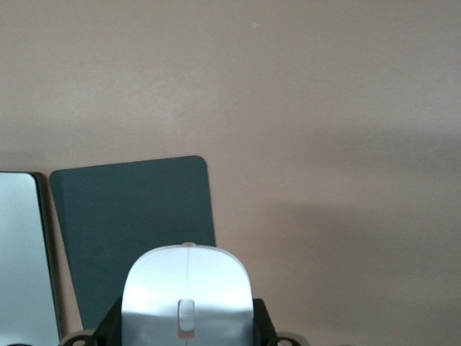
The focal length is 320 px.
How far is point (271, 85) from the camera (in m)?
0.261
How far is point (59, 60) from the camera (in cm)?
29.0
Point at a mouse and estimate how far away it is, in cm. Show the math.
Position in the image: (187, 307)
Endpoints: (122, 320), (252, 320)
Apparent span = 252 - 122 = 130 px
Actual span: about 5.4 cm
Depth = focal length * actual span / apparent span = 320 * 5.4 / 130 = 13.3 cm
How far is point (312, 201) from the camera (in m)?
0.277
